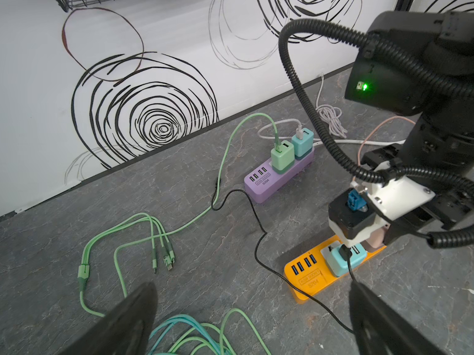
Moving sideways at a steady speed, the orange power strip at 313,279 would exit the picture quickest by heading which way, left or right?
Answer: Right.
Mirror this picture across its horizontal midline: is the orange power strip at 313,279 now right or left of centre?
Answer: Right.
